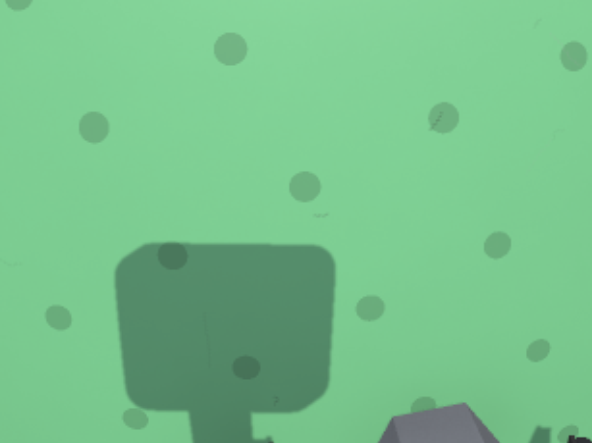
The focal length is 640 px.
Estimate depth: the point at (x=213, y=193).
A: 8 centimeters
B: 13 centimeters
B
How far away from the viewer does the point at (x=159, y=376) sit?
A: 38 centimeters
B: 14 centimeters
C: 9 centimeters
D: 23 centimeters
B
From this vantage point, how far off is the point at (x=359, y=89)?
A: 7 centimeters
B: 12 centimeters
B
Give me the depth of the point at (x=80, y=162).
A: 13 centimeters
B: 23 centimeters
A
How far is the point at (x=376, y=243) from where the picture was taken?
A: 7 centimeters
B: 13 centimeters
B
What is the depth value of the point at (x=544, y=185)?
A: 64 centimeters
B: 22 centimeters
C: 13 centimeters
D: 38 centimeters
C
